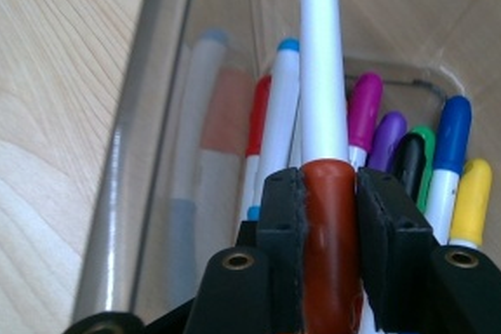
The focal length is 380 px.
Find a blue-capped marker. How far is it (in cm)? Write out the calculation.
Pixel: (454, 124)
Edges: (433, 167), (461, 171)
Size in the image = √((461 − 433)² + (171 − 167)²) = 28 px
Real size ≈ 1.5 cm
Distance from the camera = focal length × real size / size in the image = 380 × 1.5 / 28 = 20.4 cm
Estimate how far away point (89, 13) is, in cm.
22.1
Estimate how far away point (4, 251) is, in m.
0.183
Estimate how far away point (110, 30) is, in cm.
21.9
